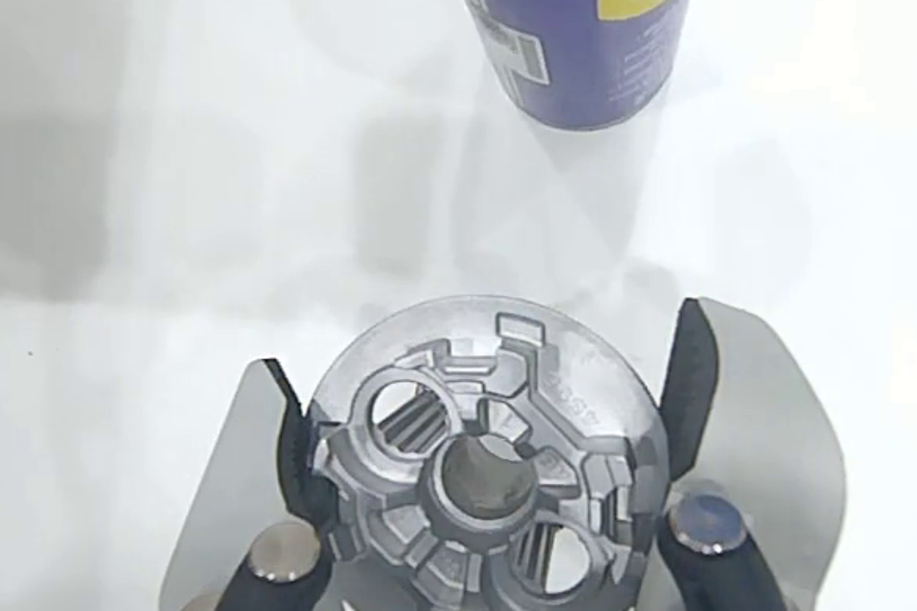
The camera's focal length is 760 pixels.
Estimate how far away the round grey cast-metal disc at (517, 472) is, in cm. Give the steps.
Real span ≈ 4.6 cm
Endpoints: (341, 514), (666, 437)
Span in the image = √((666 - 341)² + (514 - 437)²) = 334 px
Distance = focal length · real span / span in the image = 760 · 4.6 / 334 = 10.5 cm
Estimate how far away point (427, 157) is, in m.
0.20
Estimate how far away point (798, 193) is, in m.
0.18
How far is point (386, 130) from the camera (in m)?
0.20
